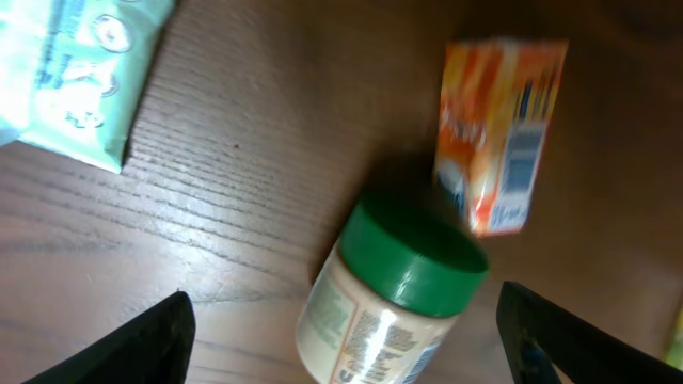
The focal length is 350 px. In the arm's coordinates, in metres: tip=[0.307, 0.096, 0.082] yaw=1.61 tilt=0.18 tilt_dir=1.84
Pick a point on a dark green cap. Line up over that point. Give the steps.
Dark green cap: at (409, 255)
Going straight down, the gripper lands at: (306, 190)
Gap right in the image ≈ 0.035 m
Gap up in the image ≈ -0.006 m
Image right, in the arm's axes = (cos(yaw), sin(yaw)) = (cos(1.61), sin(1.61)) = (-0.039, 0.999)
Image up, in the arm's axes = (-sin(yaw), cos(yaw)) = (-0.999, -0.039)
Move = gap right * image right + gap up * image up = 0.035 * (-0.039, 0.999) + (-0.006) * (-0.999, -0.039) = (0.005, 0.035) m
New position = tip + move = (0.307, 0.096) + (0.005, 0.035) = (0.312, 0.131) m
Length of the move = sqrt(0.005^2 + 0.035^2) = 0.035 m
Already lined up (within 0.02 m)? 0.035 >= 0.02, so no
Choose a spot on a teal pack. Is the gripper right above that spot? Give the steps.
Teal pack: at (98, 48)
Going straight down, the gripper lands at: (306, 190)
Gap right in the image ≈ -0.073 m
Gap up in the image ≈ 0.069 m
Image right, in the arm's axes = (cos(yaw), sin(yaw)) = (cos(1.61), sin(1.61)) = (-0.039, 0.999)
Image up, in the arm's axes = (-sin(yaw), cos(yaw)) = (-0.999, -0.039)
Move = gap right * image right + gap up * image up = -0.073 * (-0.039, 0.999) + 0.069 * (-0.999, -0.039) = (-0.066, -0.076) m
New position = tip + move = (0.307, 0.096) + (-0.066, -0.076) = (0.241, 0.020) m
Length of the move = sqrt((-0.066)^2 + (-0.076)^2) = 0.101 m
Lined up (within 0.02 m)? 0.101 >= 0.02, so no
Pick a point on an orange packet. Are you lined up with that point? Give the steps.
Orange packet: at (502, 73)
Going straight down, the gripper lands at: (306, 190)
Gap right in the image ≈ 0.065 m
Gap up in the image ≈ 0.060 m
Image right, in the arm's axes = (cos(yaw), sin(yaw)) = (cos(1.61), sin(1.61)) = (-0.039, 0.999)
Image up, in the arm's axes = (-sin(yaw), cos(yaw)) = (-0.999, -0.039)
Move = gap right * image right + gap up * image up = 0.065 * (-0.039, 0.999) + 0.060 * (-0.999, -0.039) = (-0.062, 0.063) m
New position = tip + move = (0.307, 0.096) + (-0.062, 0.063) = (0.245, 0.159) m
Length of the move = sqrt((-0.062)^2 + 0.063^2) = 0.088 m
Lined up (within 0.02 m)? 0.088 >= 0.02, so no
